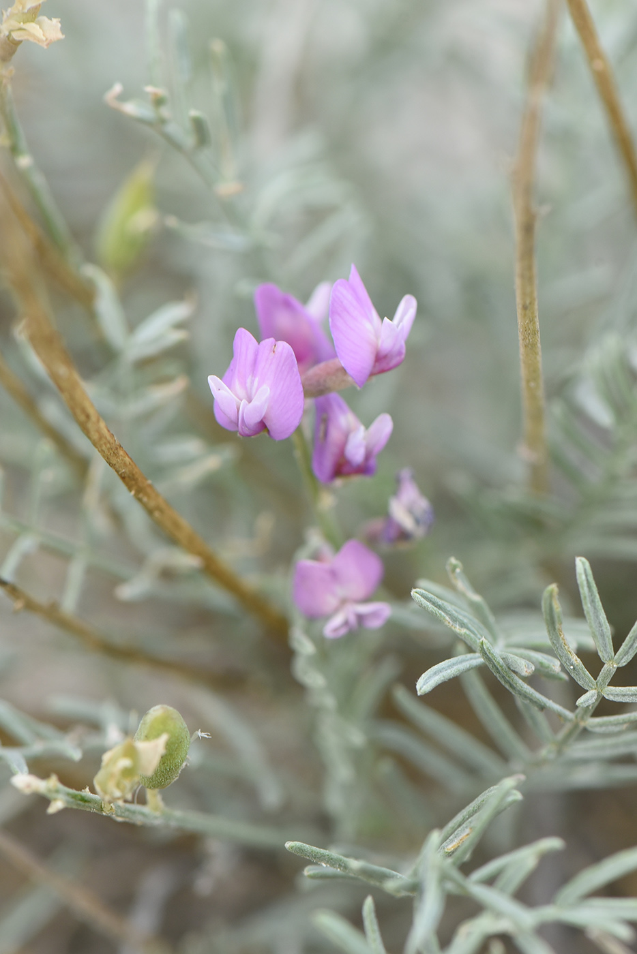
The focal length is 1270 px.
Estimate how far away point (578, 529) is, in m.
0.164
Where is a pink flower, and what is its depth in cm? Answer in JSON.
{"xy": [367, 329], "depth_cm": 11.8}
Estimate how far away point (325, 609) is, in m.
0.132
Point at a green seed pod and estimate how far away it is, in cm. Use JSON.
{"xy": [173, 744], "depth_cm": 11.1}
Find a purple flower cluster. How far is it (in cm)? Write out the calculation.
Position in the image: (334, 431)
Opposite edges: (314, 291), (363, 626)
Span in pixels = sqrt((363 - 314)^2 + (626 - 291)^2) = 339 px
Real span ≈ 3.3 cm
Distance from the camera = focal length * real span / span in pixels = 1270 * 3.3 / 339 = 12.4 cm
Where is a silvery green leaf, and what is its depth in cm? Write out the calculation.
Position in the image: (353, 867)
Opposite edges: (286, 843), (412, 889)
Span in pixels = sqrt((412 - 286)^2 + (889 - 843)^2) = 134 px
Real span ≈ 1.2 cm
Distance from the camera = focal length * real span / span in pixels = 1270 * 1.2 / 134 = 11.4 cm
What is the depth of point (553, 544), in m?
0.169
